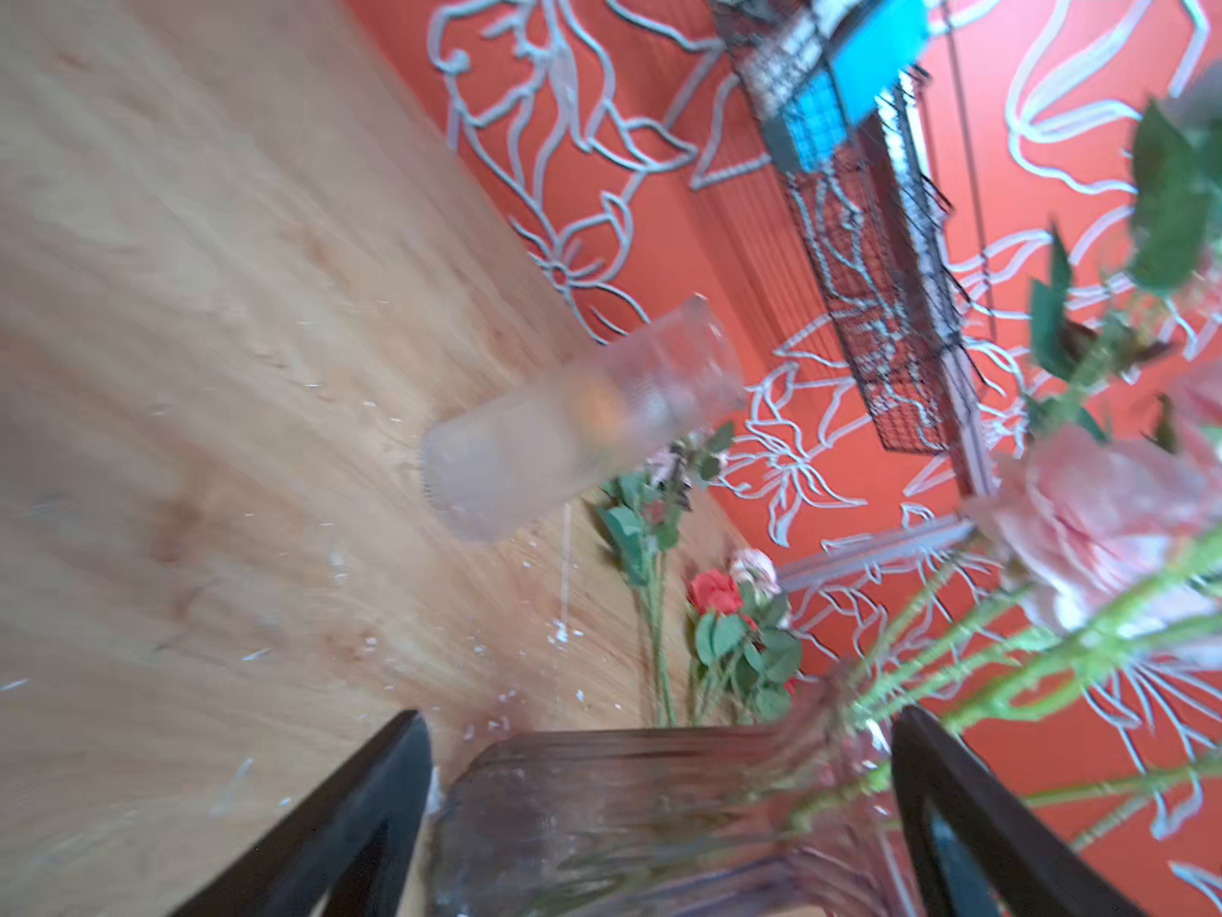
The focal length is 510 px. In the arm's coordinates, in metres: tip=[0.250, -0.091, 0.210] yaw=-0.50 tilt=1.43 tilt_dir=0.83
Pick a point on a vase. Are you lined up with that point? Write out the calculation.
Vase: pixel (650, 818)
Where the gripper would land if lowered vertically: (106, 875)
Offset right in the image ≈ 0.131 m
Offset up in the image ≈ 0.024 m
Image right, in the arm's axes = (cos(yaw), sin(yaw)) = (cos(-0.50), sin(-0.50)) = (0.878, -0.479)
Image up, in the arm's axes = (-sin(yaw), cos(yaw)) = (0.479, 0.878)
Move = offset right * image right + offset up * image up = 0.131 * (0.878, -0.479) + 0.024 * (0.479, 0.878) = (0.127, -0.042) m
New position = tip + move = (0.250, -0.091) + (0.127, -0.042) = (0.377, -0.133) m
Distance to move = sqrt(0.127^2 + (-0.042)^2) = 0.134 m
Lined up (within 0.02 m)? 0.134 >= 0.02, so no
